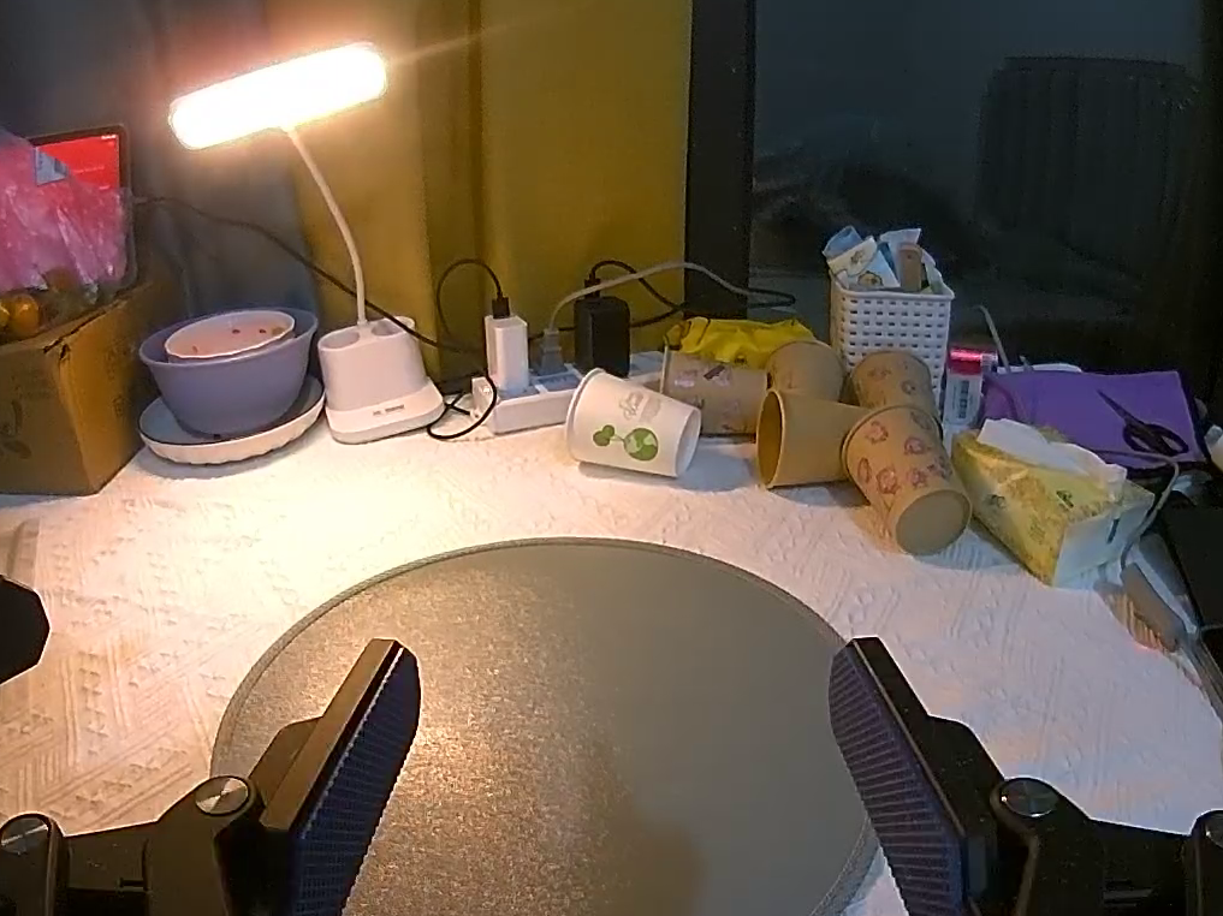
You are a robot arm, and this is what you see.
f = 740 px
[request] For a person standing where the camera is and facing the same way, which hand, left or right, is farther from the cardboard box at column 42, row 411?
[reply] right
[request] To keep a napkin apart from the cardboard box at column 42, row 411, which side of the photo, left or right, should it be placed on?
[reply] right
